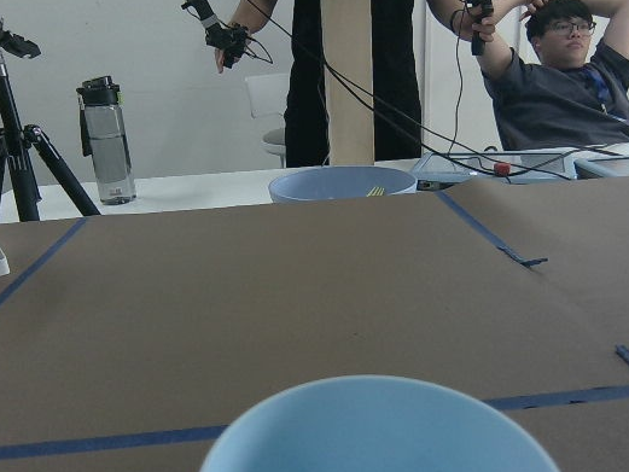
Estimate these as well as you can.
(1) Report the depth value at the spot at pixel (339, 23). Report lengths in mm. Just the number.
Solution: 1155
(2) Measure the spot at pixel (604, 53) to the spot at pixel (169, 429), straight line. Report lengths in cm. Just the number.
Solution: 206.2
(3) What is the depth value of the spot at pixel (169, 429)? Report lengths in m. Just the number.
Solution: 0.273
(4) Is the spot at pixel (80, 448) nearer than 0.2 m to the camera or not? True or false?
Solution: false
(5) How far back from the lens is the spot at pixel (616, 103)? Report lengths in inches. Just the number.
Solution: 69.9
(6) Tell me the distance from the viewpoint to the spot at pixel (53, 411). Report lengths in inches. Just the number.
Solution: 11.5
